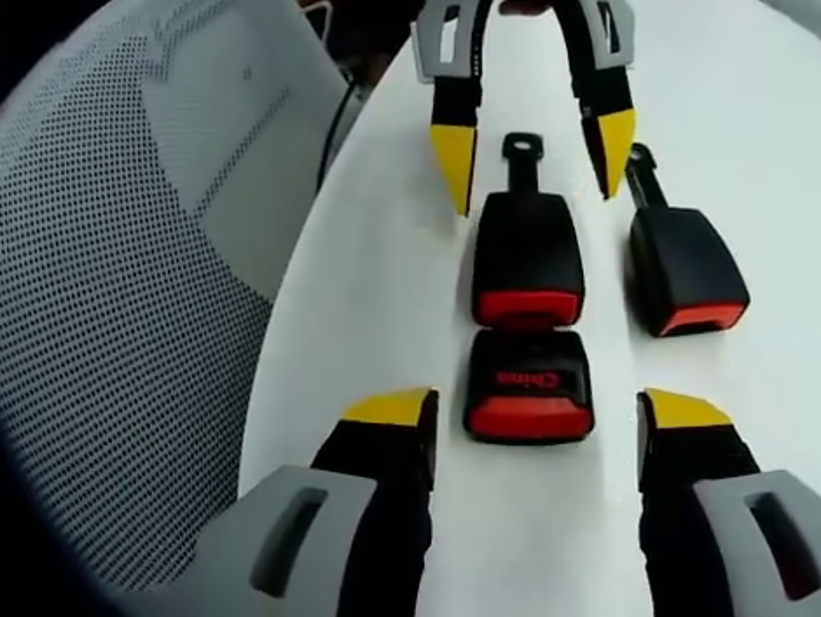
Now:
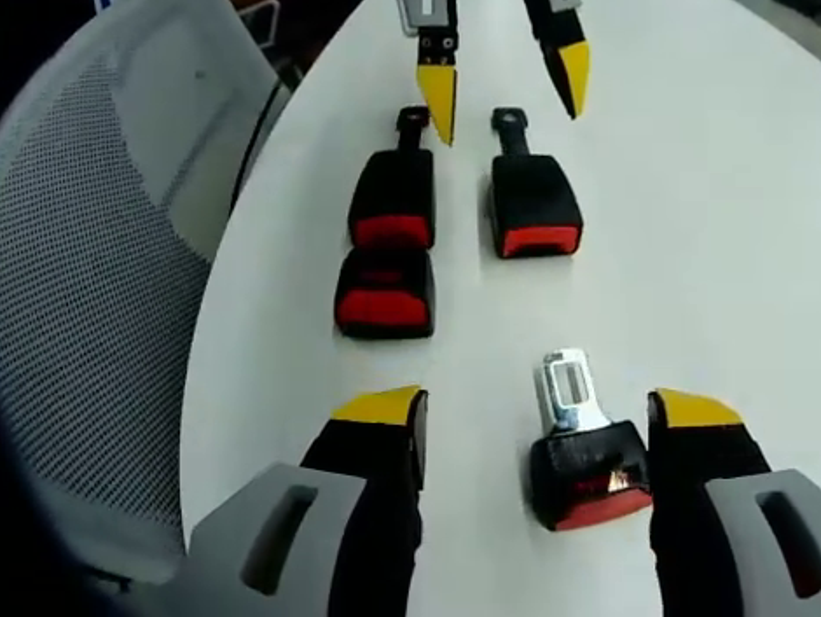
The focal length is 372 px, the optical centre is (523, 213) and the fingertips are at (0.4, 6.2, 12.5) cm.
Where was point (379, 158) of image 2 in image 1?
[494, 200]
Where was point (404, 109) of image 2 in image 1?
[510, 135]
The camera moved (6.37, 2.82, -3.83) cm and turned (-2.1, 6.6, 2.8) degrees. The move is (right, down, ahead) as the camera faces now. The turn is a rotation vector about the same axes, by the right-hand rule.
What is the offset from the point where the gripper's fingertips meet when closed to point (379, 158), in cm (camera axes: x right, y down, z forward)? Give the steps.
In image 1: (494, 200)
Lens distortion: too large to triangulate
Depth ≈ 22.6 cm
Right of the camera ≈ -9.3 cm
Down from the camera ≈ -3.6 cm
From the fingertips = (right, down, depth) − fingertips = (-9.3, -3.6, 22.6) − (0.4, 6.2, 12.5) = (-9.7, -9.8, 10.1) cm
Is that point where the fingertips would close? no
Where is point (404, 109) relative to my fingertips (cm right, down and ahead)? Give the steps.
In image 1: (510, 135)
Lens distortion: too large to triangulate
Depth ≈ 30.1 cm
Right of the camera ≈ -10.3 cm
Down from the camera ≈ -9.0 cm
From the fingertips = (right, down, depth) − fingertips = (-10.3, -9.0, 30.1) − (0.4, 6.2, 12.5) = (-10.7, -15.2, 17.6) cm
Is that point where the fingertips would close? no
